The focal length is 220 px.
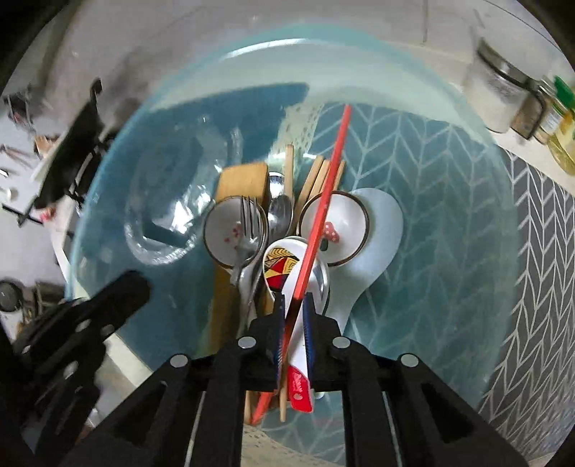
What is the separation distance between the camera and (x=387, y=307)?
152mm

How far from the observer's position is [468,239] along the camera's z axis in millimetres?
142

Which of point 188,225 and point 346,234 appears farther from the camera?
point 188,225

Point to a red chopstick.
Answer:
[323,212]

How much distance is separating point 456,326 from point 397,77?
284mm

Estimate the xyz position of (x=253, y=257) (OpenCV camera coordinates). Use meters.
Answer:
(-0.027, 0.009, 0.151)

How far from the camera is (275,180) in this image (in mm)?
190

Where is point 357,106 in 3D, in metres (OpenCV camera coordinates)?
(0.067, -0.144, 0.190)

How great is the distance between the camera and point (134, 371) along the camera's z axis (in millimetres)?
214

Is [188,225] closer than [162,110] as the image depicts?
Yes

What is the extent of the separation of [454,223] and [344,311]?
0.389 feet

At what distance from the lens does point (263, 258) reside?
0.142 meters

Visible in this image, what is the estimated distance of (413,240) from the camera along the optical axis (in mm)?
157

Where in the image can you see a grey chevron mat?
(539, 252)

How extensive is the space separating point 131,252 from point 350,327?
0.906 ft

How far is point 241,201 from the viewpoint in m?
0.156

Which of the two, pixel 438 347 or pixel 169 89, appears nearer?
pixel 438 347

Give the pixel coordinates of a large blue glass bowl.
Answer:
[467,201]

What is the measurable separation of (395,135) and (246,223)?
160 millimetres

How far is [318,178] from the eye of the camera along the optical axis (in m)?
0.178
